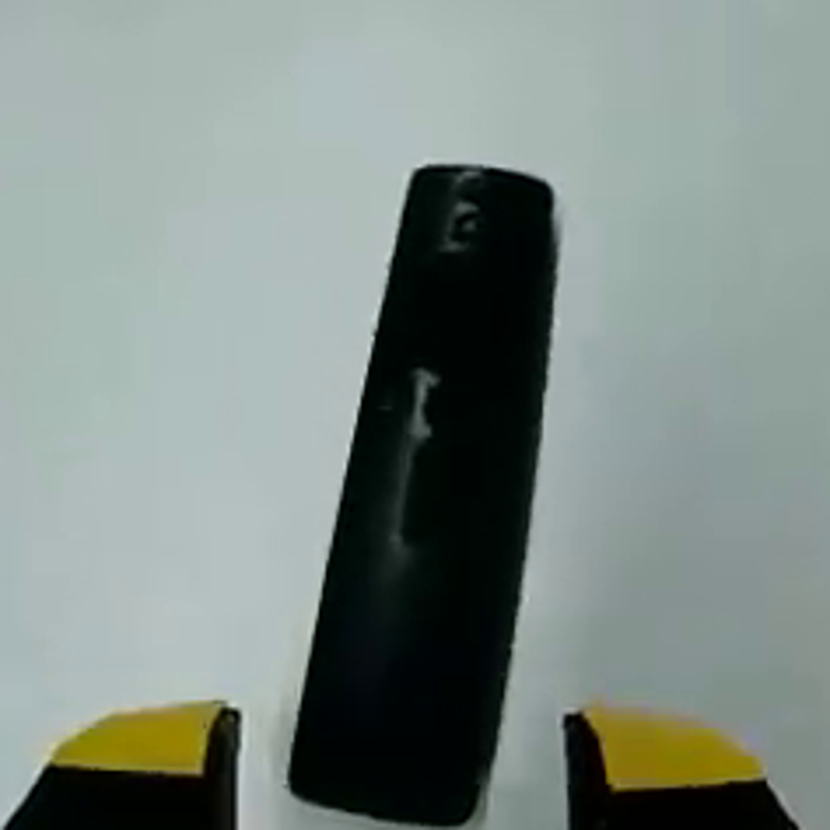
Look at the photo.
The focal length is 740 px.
the remote z distance from camera:
16 cm.
true width of the remote:
4 cm.
